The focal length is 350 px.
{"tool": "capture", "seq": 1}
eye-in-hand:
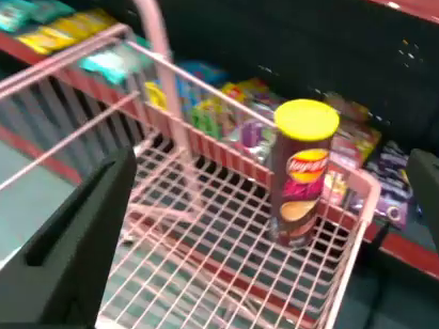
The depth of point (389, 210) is 655 millimetres.
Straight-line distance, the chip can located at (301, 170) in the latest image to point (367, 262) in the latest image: 754 millimetres.
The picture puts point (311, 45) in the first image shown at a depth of 819 millimetres.
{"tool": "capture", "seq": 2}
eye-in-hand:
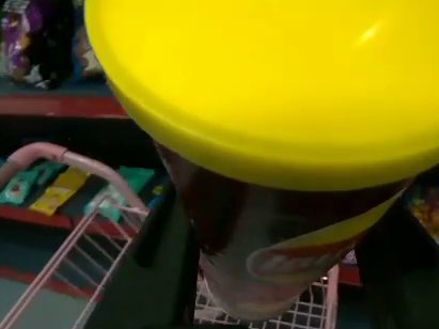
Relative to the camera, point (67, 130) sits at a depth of 1286 millimetres.
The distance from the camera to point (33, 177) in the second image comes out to 1231 millimetres.
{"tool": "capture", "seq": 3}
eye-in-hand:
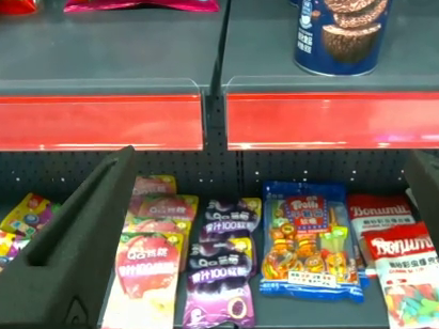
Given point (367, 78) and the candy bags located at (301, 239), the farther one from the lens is the candy bags located at (301, 239).
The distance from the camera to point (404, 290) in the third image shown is 515 millimetres.
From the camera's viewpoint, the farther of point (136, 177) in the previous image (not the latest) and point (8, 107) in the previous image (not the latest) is point (136, 177) in the previous image (not the latest).
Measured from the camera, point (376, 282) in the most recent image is 544 millimetres away.
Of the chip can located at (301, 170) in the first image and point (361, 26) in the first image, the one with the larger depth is point (361, 26) in the first image.
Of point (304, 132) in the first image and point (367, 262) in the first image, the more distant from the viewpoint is point (367, 262) in the first image.
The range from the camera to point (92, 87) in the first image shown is 897 millimetres.
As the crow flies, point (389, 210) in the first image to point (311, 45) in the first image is 423 millimetres.
